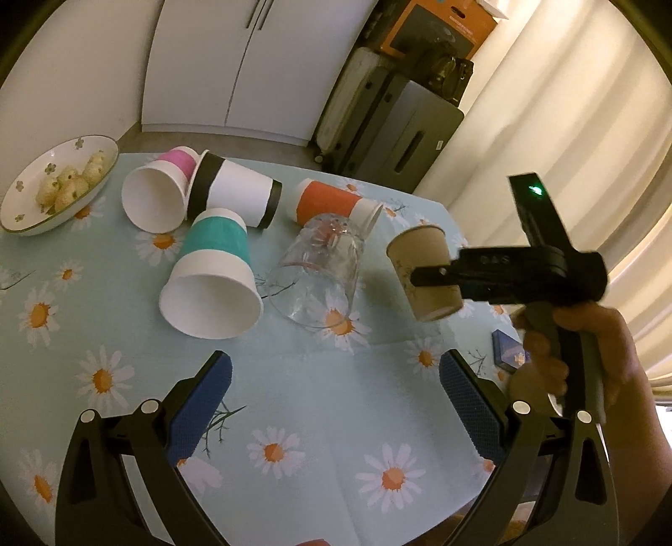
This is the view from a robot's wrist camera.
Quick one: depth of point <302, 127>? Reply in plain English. Along the camera's viewing axis, point <302, 127> is 127.0 cm out.
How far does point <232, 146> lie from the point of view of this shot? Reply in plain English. The depth of point <232, 146> is 113.3 cm.
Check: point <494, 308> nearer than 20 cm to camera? No
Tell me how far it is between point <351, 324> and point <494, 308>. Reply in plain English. The distance of point <351, 324> from point <494, 308> is about 28.3 cm.
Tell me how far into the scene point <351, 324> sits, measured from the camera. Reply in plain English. From the lens, point <351, 324> is about 25.4 cm away.
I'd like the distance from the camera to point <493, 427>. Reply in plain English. The distance between the camera and point <493, 427> comes out to 6.1 cm.
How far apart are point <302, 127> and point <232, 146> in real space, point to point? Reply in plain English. The distance separating point <302, 127> and point <232, 146> is roughly 40.8 cm.
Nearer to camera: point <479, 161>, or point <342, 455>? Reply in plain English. Of point <479, 161> and point <342, 455>, the shallower in depth is point <342, 455>.
